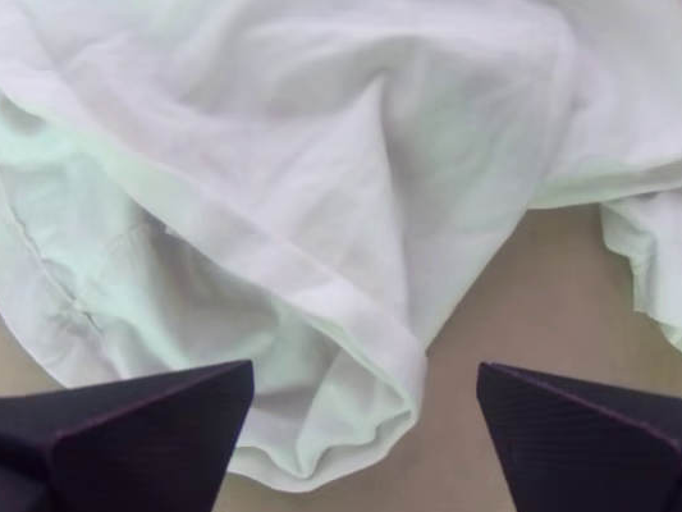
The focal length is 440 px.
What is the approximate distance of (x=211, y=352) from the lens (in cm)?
14.7

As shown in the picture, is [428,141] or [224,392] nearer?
[224,392]

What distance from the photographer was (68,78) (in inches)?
5.51

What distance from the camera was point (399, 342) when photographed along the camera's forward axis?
12.3 cm

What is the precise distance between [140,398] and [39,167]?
0.134 metres

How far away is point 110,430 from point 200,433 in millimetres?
29

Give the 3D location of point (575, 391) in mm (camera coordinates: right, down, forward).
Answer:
(40, 23, 66)

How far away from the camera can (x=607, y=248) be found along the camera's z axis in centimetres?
21.0

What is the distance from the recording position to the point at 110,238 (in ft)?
0.479

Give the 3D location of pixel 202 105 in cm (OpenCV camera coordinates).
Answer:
(-4.9, -5.3, 14.4)

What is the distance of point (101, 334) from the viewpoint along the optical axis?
0.148m

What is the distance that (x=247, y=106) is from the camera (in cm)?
14.5

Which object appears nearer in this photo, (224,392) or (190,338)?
(224,392)

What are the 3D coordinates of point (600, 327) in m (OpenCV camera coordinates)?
(0.136, 0.037, 0.202)

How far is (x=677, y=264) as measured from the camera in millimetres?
170

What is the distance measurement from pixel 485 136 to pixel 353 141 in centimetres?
5.3

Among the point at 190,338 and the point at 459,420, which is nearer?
the point at 190,338

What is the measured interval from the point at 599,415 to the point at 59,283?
6.89 inches

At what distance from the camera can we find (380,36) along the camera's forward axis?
14.7 cm

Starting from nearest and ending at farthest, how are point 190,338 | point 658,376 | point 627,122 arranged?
1. point 190,338
2. point 627,122
3. point 658,376

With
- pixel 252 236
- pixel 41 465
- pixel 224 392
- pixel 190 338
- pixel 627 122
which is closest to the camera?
pixel 41 465

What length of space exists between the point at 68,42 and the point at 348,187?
0.136 m

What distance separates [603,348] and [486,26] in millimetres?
170
